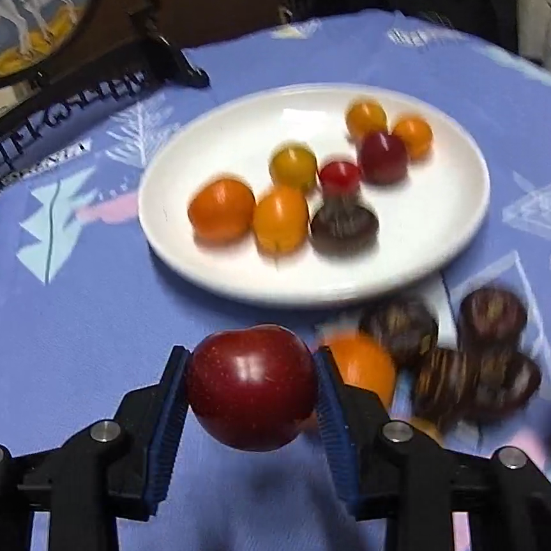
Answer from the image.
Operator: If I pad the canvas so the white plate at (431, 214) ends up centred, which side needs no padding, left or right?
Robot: left
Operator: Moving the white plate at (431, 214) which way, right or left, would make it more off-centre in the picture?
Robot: right
